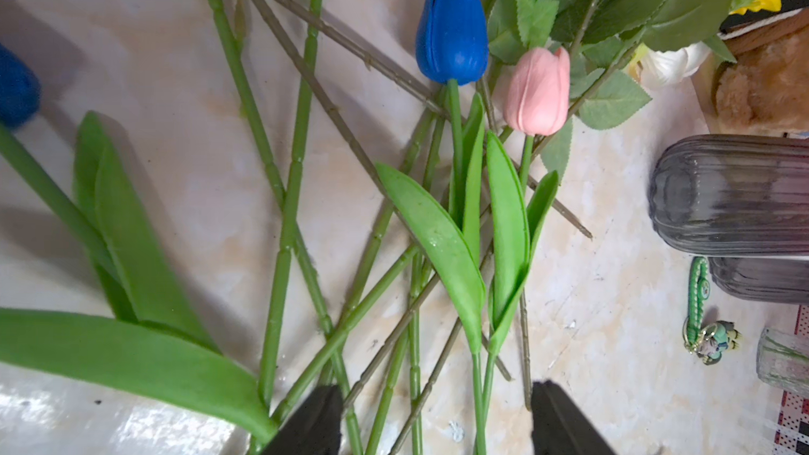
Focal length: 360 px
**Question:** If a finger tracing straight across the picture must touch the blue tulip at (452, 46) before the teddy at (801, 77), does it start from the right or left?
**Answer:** left

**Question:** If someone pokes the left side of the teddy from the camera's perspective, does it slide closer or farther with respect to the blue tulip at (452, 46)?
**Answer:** farther

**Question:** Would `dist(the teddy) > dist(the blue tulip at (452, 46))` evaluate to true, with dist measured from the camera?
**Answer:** yes

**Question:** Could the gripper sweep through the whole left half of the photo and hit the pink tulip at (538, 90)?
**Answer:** no

